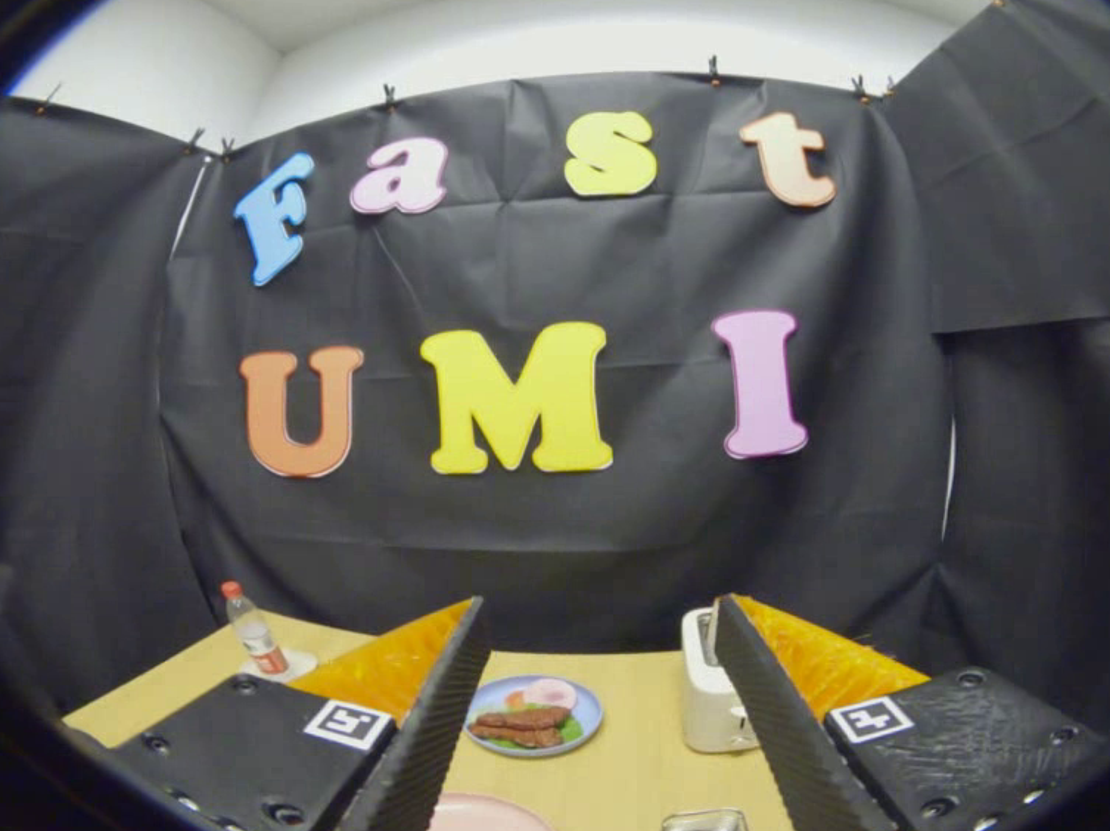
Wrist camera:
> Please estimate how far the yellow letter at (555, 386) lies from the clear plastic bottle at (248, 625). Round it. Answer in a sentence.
Measured point to point, the yellow letter at (555, 386) and the clear plastic bottle at (248, 625) are 73 centimetres apart.
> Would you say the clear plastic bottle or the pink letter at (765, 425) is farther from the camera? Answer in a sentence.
Between the clear plastic bottle and the pink letter at (765, 425), the more distant from the lens is the pink letter.
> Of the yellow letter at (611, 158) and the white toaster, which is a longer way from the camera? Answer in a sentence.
In this photo, of the yellow letter at (611, 158) and the white toaster, the more distant one is the yellow letter.
